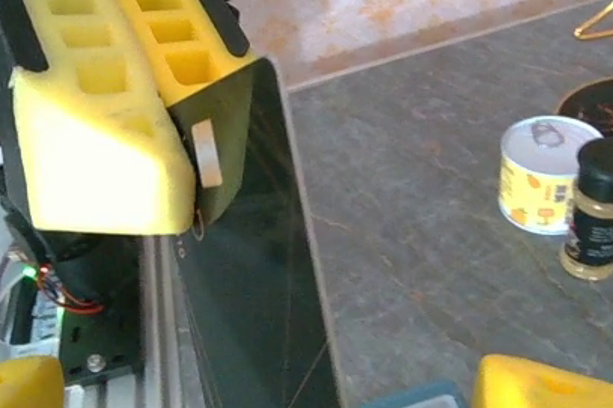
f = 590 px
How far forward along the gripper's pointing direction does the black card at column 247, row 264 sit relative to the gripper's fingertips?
0.010 meters
